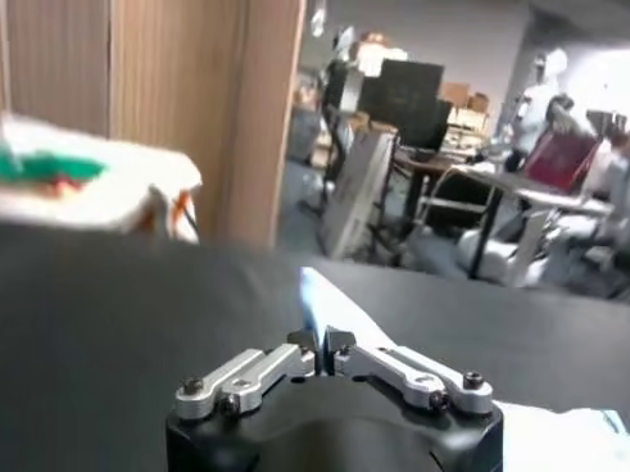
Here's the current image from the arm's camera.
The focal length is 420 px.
<question>So which is further, the surface at (112, 63) or the surface at (465, 261)? Reply in plain English.</question>
<answer>My answer is the surface at (465, 261).</answer>
<question>I want to know how far the surface at (533, 103) is from the camera. No need to be exact. Reply in plain English.</question>
<answer>That's 9 feet.</answer>
<question>How far into the scene is the surface at (326, 213), counting from the camera? No need to be exact. Reply in plain English.</question>
<answer>I'd say 10 feet.</answer>
<question>From where this photo was taken, how far away is the surface at (462, 203)? No need to be exact. Reply in plain English.</question>
<answer>13 feet, roughly.</answer>
<question>How much is the distance from the surface at (326, 213) to the surface at (533, 103)? No need to be exact. Reply in plain English.</question>
<answer>roughly 5 feet</answer>
